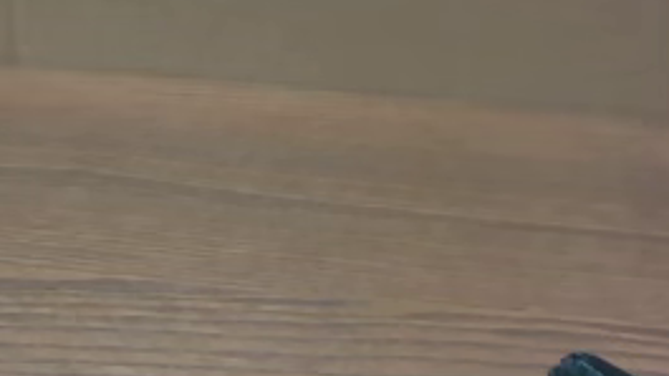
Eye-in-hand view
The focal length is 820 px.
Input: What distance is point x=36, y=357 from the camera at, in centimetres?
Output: 35.0 centimetres
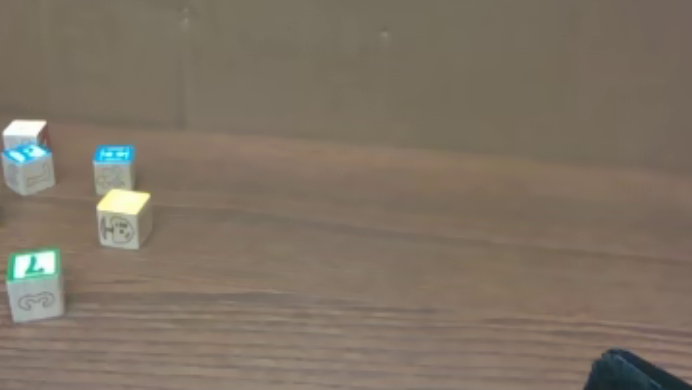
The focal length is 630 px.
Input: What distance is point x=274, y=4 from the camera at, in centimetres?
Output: 57.3 centimetres
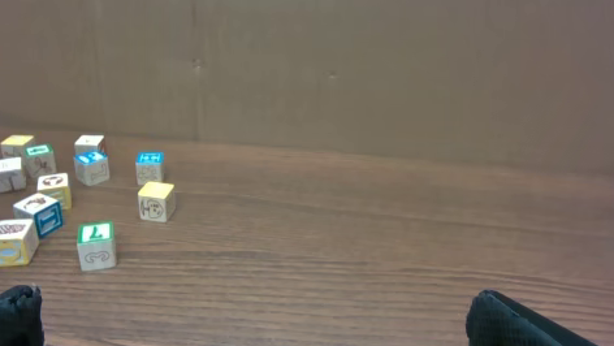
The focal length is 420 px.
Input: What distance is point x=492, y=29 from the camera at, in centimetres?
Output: 55.6 centimetres
